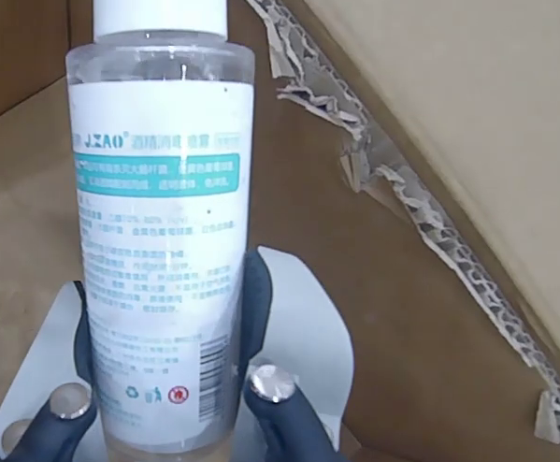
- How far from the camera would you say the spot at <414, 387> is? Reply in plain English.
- Its depth is about 198 millimetres.
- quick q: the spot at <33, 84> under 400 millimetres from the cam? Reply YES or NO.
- YES
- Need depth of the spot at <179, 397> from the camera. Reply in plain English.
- Its depth is about 95 millimetres.
